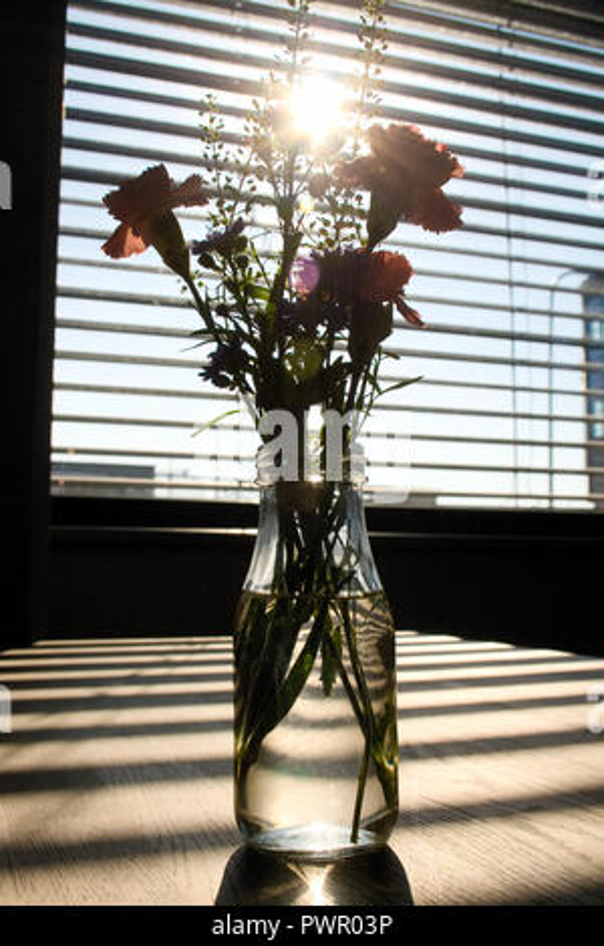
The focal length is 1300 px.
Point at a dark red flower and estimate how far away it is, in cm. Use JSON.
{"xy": [403, 182], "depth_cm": 58.7}
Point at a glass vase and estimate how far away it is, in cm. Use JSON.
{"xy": [315, 681], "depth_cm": 57.5}
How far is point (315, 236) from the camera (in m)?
0.622
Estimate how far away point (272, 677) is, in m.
0.579
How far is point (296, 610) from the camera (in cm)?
58.2
